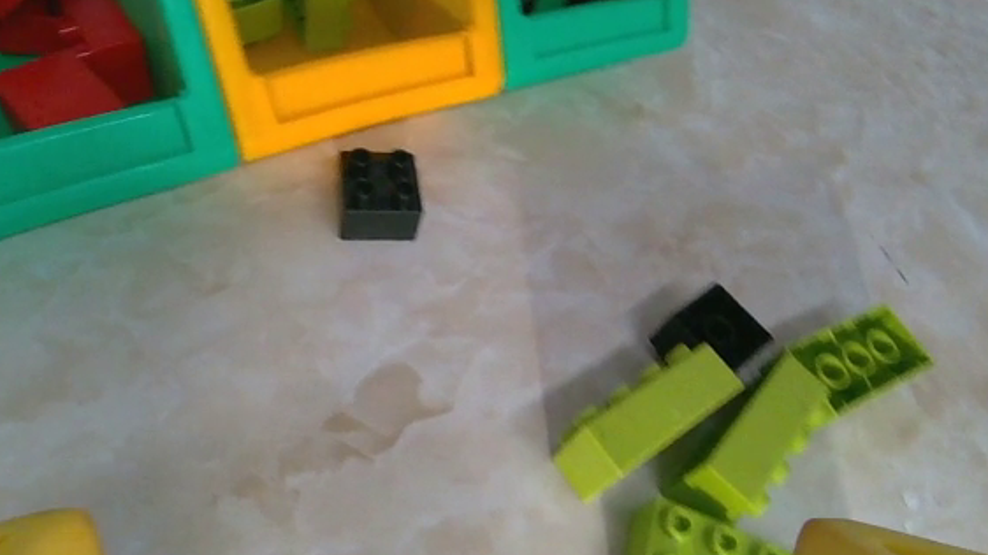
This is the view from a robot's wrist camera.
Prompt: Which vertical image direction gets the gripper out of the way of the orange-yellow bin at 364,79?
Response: Down.

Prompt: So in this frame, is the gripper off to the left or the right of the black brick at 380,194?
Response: Right.

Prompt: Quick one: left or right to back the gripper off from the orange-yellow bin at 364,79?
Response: Right.

